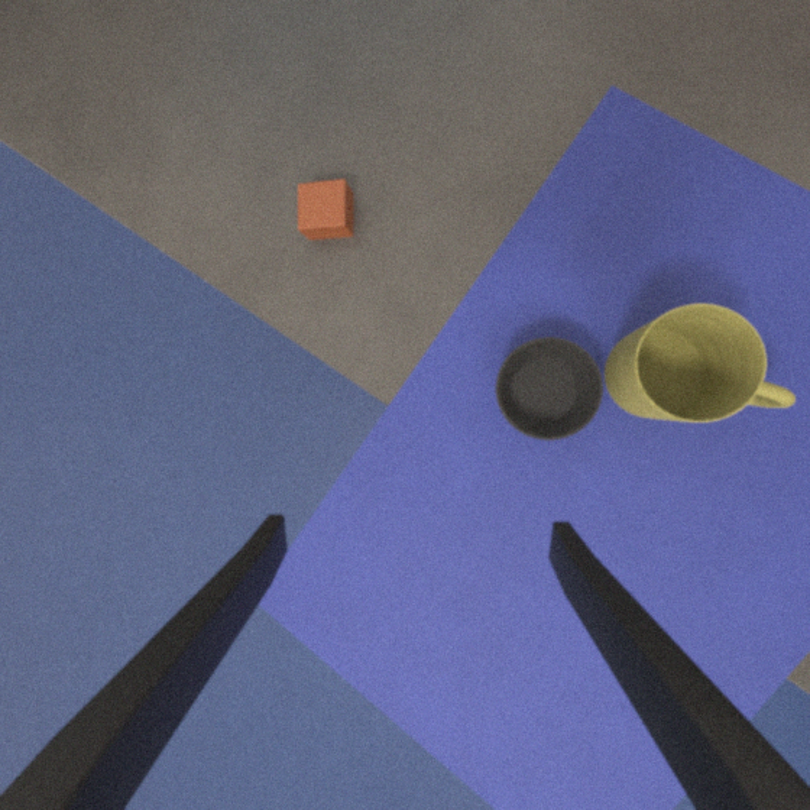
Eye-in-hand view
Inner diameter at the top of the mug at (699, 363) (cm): 7.5 centimeters
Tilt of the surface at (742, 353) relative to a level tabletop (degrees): 89°
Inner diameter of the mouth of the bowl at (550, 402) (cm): 7.8 centimeters
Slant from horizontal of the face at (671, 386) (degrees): 0°
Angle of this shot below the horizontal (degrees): 80°
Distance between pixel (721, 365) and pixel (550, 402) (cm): 12.5 centimeters
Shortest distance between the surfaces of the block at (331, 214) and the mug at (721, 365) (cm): 25.4 centimeters
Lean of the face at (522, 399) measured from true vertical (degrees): 89°
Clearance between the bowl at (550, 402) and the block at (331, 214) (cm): 18.5 centimeters
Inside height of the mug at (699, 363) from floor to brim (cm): 7.7 centimeters
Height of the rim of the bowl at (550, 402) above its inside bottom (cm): 2.9 centimeters
